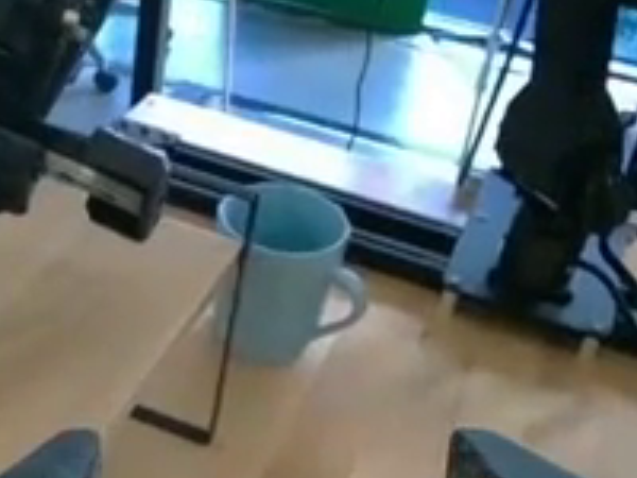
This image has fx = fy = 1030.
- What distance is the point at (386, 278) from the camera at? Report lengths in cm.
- 84.0 centimeters
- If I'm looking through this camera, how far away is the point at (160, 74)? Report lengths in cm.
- 272.2 centimeters
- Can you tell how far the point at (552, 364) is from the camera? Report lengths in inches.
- 30.9 inches
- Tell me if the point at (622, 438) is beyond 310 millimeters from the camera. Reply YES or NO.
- YES
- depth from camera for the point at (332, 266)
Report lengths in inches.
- 26.9 inches
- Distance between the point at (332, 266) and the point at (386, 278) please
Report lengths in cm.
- 16.4 centimeters
